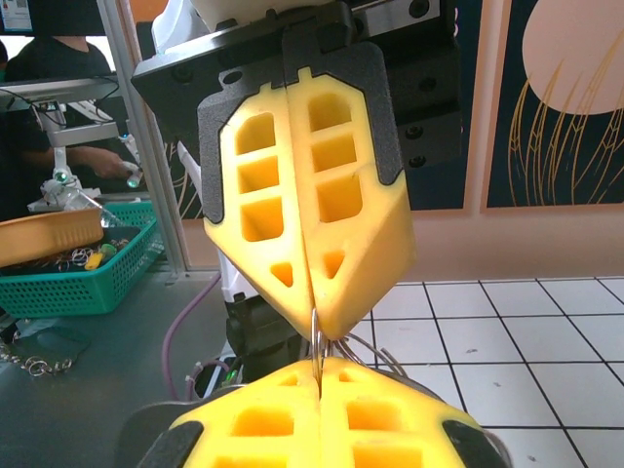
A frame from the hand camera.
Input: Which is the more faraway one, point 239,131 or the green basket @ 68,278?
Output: the green basket @ 68,278
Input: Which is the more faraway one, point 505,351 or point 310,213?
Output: point 505,351
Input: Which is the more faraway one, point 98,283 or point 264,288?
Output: point 98,283
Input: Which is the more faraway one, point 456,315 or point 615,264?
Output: point 615,264
